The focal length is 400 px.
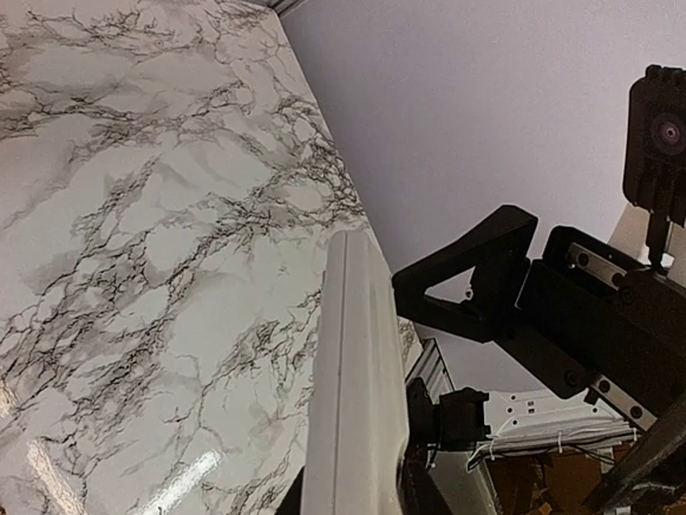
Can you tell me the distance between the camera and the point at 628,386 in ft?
0.436

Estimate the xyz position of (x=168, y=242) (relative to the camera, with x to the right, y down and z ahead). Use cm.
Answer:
(-17.0, -1.5, 36.4)

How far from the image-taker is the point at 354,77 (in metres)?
0.670

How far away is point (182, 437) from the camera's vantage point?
1.022 feet

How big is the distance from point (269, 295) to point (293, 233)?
10.2cm

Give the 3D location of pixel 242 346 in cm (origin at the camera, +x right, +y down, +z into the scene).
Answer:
(-10.5, 9.2, 40.1)

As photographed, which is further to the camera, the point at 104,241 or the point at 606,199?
the point at 606,199

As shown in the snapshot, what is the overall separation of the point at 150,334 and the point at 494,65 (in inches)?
23.81

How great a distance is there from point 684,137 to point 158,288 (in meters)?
0.382

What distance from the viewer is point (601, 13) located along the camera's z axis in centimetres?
44.7

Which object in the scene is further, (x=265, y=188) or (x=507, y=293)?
(x=265, y=188)

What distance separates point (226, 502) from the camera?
0.319 m

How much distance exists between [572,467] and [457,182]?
81.15 inches

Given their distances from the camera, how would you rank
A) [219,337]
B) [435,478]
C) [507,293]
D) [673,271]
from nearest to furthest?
[673,271], [507,293], [219,337], [435,478]

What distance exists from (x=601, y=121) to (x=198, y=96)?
0.580 meters

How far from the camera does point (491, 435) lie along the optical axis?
0.472 m

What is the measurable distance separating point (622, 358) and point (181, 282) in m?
0.357

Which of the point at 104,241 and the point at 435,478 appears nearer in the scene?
the point at 104,241

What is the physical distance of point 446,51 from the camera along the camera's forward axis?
1.919 ft

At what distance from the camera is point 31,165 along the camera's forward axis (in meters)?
0.263

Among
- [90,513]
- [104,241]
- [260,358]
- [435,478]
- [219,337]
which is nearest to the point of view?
[90,513]

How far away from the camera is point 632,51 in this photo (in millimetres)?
445

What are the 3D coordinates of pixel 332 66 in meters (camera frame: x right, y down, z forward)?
(-0.022, -0.352, 0.681)
